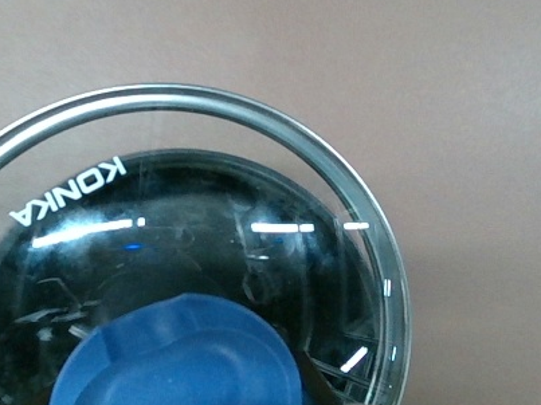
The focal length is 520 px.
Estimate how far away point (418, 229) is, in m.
0.307
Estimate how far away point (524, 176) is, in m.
0.314
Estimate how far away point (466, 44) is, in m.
0.311
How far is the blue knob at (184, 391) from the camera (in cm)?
12.1
